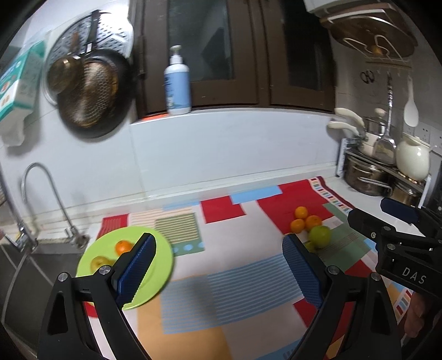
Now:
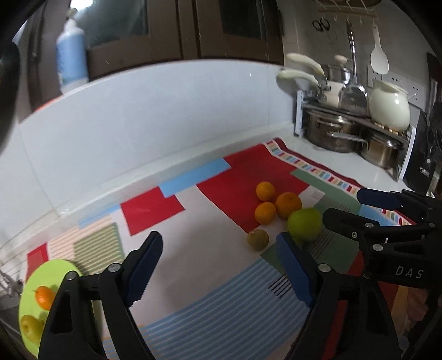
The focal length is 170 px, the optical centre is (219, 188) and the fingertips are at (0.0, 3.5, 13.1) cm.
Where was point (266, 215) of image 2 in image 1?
[298, 227]
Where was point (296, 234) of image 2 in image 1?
[312, 242]
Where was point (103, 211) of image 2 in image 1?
[185, 203]
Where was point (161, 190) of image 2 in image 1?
[231, 199]
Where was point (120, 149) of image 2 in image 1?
[209, 164]
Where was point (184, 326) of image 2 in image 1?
[231, 278]
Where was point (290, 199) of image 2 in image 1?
[315, 220]
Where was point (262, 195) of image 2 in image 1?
[298, 214]
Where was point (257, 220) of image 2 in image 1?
[291, 229]
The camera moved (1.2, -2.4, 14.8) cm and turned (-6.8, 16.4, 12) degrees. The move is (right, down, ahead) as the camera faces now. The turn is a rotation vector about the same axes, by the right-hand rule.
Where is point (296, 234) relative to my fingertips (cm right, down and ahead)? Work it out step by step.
In image 1: (312, 242)
Lens distortion: too large to triangulate
Estimated depth ~ 19.5 cm
Right of the camera ~ 9.9 cm
Down from the camera ~ 5.9 cm
Offset = (right, down, depth) - fingertips = (9.9, 5.9, 19.5) - (0.0, 3.5, 13.1) = (9.9, 2.4, 6.4) cm
If I closed now, would that point be between the fingertips? no
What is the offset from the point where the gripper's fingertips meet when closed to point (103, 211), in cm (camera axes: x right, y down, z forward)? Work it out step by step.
In image 1: (185, 203)
Lens distortion: too large to triangulate
Estimated depth ~ 27.4 cm
Right of the camera ~ -22.6 cm
Down from the camera ~ 4.6 cm
Offset = (right, down, depth) - fingertips = (-22.6, 4.6, 27.4) - (0.0, 3.5, 13.1) = (-22.6, 1.1, 14.3) cm
If I closed now, would that point be between the fingertips? no
